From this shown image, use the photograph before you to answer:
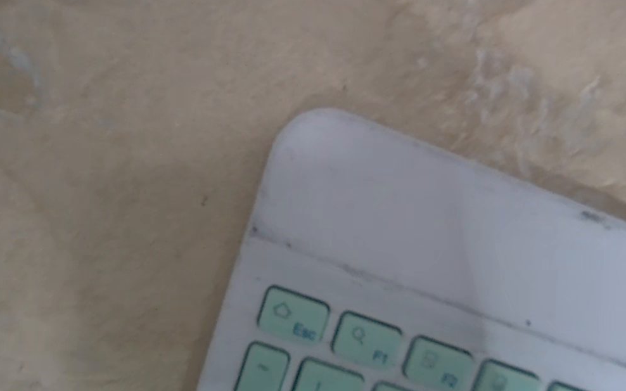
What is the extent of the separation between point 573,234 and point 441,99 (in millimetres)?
39

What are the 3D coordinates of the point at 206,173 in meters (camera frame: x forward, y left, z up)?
(0.083, 0.021, 0.004)

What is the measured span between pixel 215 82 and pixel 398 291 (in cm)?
5.3

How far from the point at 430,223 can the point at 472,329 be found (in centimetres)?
2.3

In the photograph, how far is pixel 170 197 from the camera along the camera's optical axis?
0.083 metres

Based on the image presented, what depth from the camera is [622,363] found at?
3.50 inches

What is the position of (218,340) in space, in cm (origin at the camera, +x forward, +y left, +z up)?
(8.5, 1.9, -2.8)

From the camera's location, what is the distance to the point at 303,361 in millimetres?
85

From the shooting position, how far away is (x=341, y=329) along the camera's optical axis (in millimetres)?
85

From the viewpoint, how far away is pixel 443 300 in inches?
3.39

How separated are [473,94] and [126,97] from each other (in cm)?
6.7

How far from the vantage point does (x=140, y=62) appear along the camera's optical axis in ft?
0.268

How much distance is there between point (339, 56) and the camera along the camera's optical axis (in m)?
0.084

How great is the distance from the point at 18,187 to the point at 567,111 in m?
0.109

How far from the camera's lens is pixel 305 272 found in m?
0.085

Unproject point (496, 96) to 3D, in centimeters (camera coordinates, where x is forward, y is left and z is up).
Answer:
(8.6, -3.6, 1.8)

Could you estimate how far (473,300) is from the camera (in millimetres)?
87

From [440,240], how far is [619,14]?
5.4 cm
